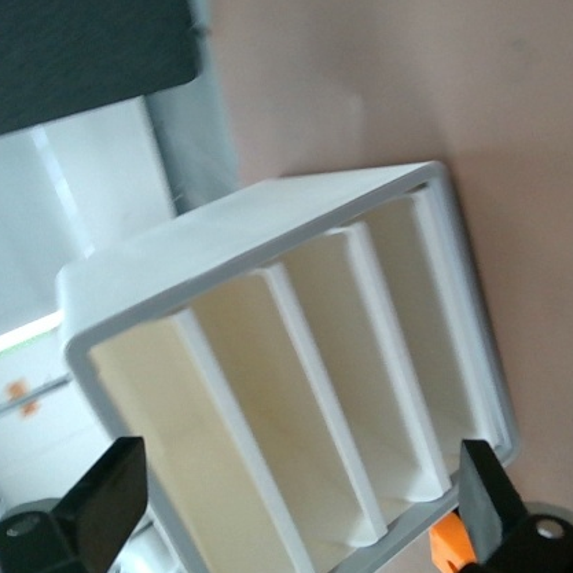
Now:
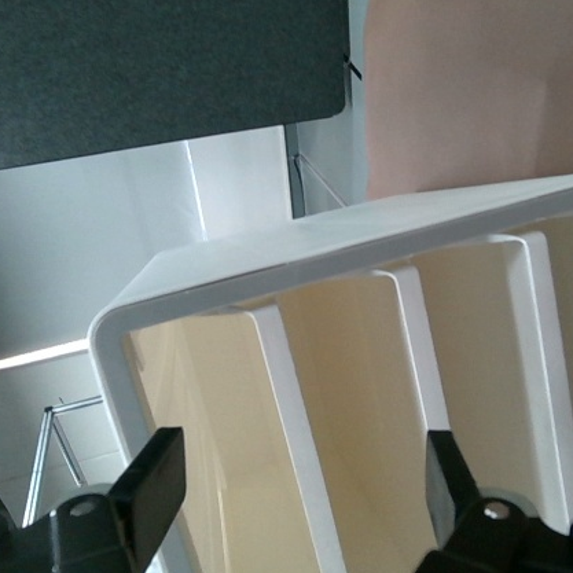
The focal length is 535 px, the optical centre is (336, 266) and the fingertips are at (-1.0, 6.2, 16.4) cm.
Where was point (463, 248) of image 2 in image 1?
[311, 242]
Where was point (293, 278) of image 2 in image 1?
[198, 288]
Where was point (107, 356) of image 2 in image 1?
[79, 370]
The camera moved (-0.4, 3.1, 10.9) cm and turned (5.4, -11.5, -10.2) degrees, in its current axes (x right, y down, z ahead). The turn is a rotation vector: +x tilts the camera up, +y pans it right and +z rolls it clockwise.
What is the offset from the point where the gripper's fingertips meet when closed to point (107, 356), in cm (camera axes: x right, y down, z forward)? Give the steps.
Same point in image 1: (79, 370)
Lens distortion: small
Without the rotation = (79, 370) rotated by (-5.4, 11.5, 10.2) degrees = (180, 378)
Parallax in x = 180 − 107 = 73 px
Pixels from centre = 180 − 336 = -156 px
Depth = (focal length × move right − pixels from centre × move ahead) / parallax = (535 × (-0.4) − (-156) × 10.9) / 73 = (-214 − (-1700.4)) / 73 = 1486.4 / 73 = 20.4 cm
Right of the camera = (x − centre x) × depth / focal length = (107 − 336) × 20.4 / 535 = -8.7 cm
Down from the camera = (y − centre y) × depth / focal length = (356 − 266) × 20.4 / 535 = 3.4 cm
Offset = (right, down, depth) − fingertips = (-8.7, 3.4, 20.4) − (-1.0, 6.2, 16.4) = (-7.7, -2.8, 4.0) cm
Between the fingers? no
